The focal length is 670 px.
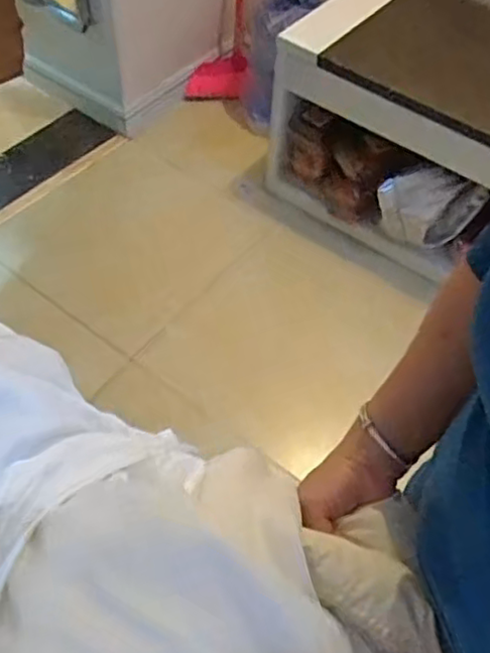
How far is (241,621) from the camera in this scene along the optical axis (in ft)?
1.476

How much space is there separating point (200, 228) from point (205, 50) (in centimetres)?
63.7

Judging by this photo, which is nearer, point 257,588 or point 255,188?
point 257,588

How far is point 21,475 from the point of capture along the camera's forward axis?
625mm

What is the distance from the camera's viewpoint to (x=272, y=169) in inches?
74.79

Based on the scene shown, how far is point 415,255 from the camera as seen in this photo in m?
1.851

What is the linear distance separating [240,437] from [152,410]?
22.2 cm

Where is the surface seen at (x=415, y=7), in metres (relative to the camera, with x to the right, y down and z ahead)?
(0.468, -0.874, 1.791)

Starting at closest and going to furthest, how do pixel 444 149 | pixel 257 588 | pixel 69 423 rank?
pixel 257 588 → pixel 69 423 → pixel 444 149

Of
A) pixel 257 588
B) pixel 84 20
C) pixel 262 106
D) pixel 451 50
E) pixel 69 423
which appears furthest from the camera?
pixel 262 106

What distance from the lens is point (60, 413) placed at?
2.300 feet

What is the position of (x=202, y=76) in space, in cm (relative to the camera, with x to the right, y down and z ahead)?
(-14.6, -85.4, 225.0)

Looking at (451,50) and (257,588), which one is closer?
(257,588)

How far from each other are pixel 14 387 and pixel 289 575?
343 mm

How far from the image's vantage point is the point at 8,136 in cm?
208.9

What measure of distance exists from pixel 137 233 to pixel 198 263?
204mm

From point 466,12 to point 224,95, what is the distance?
820 mm

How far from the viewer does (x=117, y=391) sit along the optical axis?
1.625m

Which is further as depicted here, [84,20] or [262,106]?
[262,106]

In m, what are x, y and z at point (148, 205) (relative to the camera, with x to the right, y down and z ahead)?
(-0.298, -0.377, 2.067)

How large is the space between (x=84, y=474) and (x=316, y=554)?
23.7 centimetres

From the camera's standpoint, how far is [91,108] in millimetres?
2153

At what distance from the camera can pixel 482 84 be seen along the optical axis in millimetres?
1801
